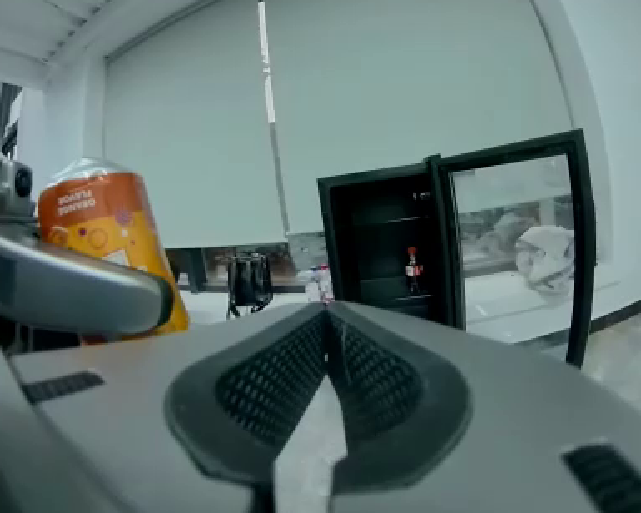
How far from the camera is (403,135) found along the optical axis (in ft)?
3.796

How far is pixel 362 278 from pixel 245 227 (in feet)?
2.729

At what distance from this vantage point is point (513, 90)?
93.0 cm

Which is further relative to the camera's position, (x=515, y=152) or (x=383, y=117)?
(x=383, y=117)

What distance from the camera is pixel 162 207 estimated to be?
1.684 meters

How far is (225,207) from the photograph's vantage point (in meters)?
1.539

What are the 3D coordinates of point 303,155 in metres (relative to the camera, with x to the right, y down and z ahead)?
(-0.098, -0.556, 1.321)

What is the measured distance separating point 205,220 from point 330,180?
116.8cm

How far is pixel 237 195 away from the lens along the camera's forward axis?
4.910 ft

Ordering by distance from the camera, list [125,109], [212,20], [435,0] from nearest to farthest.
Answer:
[435,0]
[212,20]
[125,109]

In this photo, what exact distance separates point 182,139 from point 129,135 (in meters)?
0.654

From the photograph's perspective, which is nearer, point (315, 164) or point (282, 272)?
point (315, 164)

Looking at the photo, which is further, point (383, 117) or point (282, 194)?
point (282, 194)

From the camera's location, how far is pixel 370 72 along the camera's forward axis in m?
1.095

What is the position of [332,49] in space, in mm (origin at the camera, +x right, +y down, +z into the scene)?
(55, -1157, 1102)

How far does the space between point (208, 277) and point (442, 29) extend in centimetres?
231.6

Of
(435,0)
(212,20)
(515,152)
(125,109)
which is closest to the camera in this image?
(515,152)

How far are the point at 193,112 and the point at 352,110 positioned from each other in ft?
3.608

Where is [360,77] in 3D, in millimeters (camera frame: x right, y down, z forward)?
(215, -957, 1116)

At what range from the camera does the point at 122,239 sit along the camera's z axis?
10.1 cm

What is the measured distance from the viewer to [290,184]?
4.555ft

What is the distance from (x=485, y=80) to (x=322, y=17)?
1037mm

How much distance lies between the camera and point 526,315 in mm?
1101
